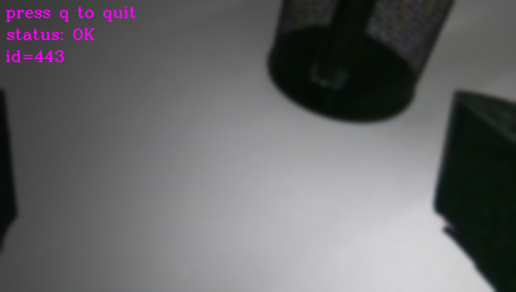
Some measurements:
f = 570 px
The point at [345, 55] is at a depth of 27.9 centimeters.
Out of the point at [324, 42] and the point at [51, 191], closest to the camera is the point at [51, 191].
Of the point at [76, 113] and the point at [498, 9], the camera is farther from the point at [498, 9].
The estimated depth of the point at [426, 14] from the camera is 26.6 centimeters.
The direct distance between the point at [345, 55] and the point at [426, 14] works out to 4.0 centimeters.
